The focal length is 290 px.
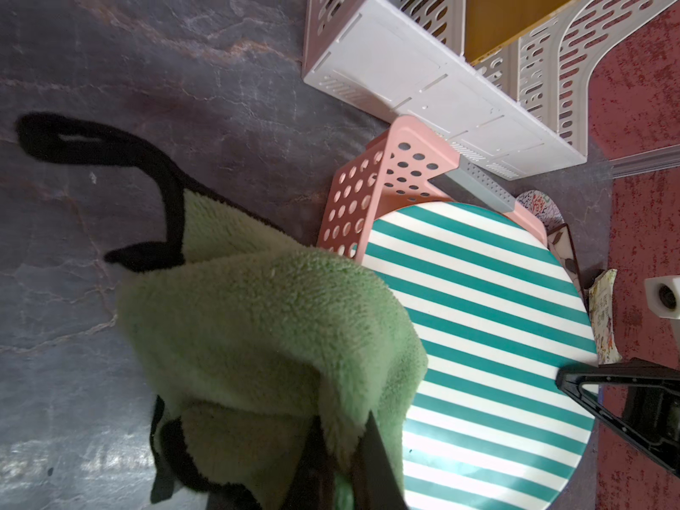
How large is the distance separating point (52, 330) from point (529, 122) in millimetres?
374

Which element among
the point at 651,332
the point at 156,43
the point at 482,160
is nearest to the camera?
the point at 156,43

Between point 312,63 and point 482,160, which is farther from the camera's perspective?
point 482,160

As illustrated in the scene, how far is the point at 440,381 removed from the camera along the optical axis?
0.231 m

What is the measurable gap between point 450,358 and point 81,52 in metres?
0.308

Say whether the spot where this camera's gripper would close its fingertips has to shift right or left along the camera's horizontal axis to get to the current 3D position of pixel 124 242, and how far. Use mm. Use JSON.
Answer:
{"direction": "left", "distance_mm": 127}

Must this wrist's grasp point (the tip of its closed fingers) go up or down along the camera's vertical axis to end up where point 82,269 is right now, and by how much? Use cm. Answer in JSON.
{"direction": "up", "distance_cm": 4.3}

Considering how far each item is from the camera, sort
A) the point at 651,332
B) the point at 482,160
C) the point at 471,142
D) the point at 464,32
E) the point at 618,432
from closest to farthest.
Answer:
1. the point at 464,32
2. the point at 618,432
3. the point at 471,142
4. the point at 482,160
5. the point at 651,332

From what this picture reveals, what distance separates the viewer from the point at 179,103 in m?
0.184

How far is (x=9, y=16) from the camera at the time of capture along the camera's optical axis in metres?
0.145

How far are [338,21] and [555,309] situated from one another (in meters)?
0.276

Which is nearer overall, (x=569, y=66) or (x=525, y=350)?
(x=525, y=350)

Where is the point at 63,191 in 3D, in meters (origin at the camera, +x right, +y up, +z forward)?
(-0.148, 0.032, 0.155)

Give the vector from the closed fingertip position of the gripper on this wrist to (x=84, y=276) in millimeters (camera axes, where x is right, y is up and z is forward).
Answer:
(-142, 39, 63)

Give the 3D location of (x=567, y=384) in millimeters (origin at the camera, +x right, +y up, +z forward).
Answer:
(191, -101, 237)

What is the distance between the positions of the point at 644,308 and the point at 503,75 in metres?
0.676

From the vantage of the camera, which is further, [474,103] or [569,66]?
[569,66]

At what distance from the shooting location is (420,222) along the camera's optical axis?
0.764 ft

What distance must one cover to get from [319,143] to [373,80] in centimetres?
6.2

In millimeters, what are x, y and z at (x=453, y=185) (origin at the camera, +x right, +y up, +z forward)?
(94, 55, 237)

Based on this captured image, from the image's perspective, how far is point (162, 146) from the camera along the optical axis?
7.04 inches

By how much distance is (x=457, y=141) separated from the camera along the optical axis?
30.4cm

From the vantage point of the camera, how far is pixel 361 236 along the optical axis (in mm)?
173

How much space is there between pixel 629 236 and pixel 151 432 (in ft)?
3.083

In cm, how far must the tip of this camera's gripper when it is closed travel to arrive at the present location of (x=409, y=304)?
14.6

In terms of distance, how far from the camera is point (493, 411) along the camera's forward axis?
239 mm

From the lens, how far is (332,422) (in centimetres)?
7.2
